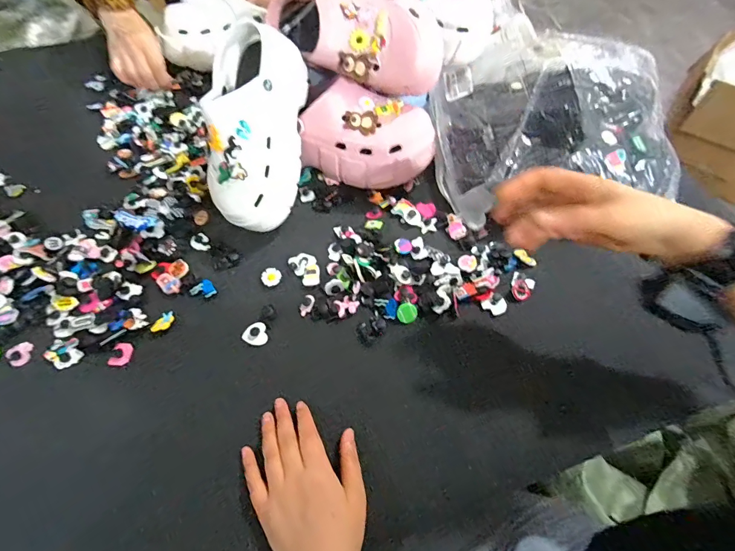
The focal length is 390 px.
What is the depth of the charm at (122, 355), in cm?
44.1
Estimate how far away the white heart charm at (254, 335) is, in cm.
45.2
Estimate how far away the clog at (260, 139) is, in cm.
48.5
